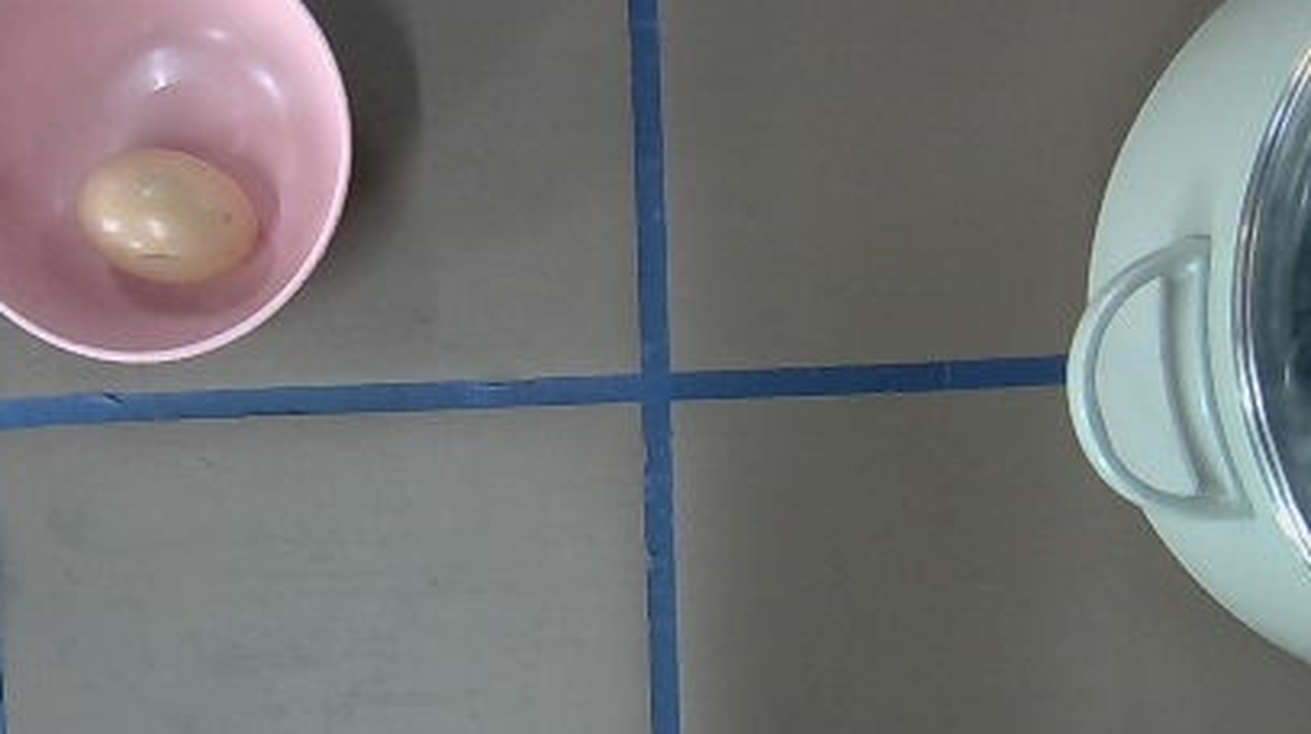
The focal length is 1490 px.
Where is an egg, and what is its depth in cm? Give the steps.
Position in the image: (172, 223)
Endpoints: (78, 215), (252, 215)
Apparent span = 252 - 78 = 174 px
Real span: about 5.8 cm
Depth = focal length * real span / apparent span = 1490 * 5.8 / 174 = 49.7 cm
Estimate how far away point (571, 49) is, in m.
0.50
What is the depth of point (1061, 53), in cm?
49.2
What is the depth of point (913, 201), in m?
0.50
